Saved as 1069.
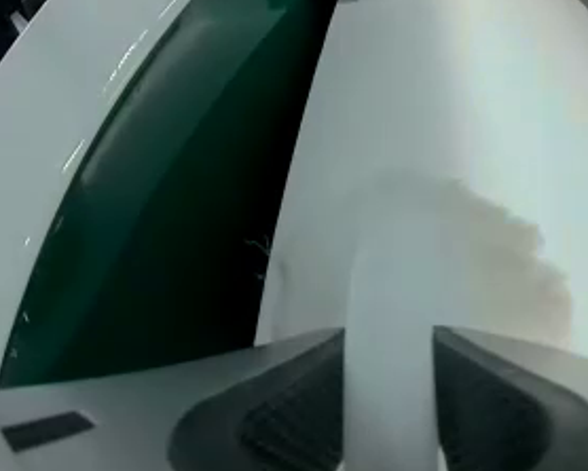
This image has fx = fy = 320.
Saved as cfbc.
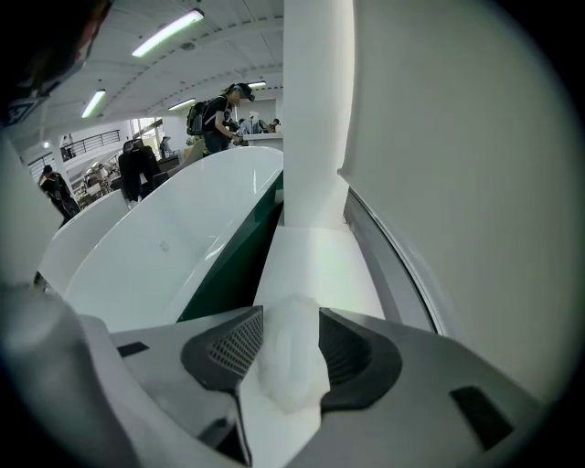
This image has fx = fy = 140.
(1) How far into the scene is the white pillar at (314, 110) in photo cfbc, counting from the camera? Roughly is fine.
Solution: 267 millimetres from the camera.
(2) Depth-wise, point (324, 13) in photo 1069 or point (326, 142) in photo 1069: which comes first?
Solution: Point (326, 142) in photo 1069 is closer.
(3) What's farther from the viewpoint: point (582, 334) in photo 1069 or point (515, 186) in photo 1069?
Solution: Point (515, 186) in photo 1069 is the more distant one.
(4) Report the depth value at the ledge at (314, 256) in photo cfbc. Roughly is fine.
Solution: Roughly 348 millimetres.
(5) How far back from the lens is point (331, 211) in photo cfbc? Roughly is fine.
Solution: About 415 millimetres.
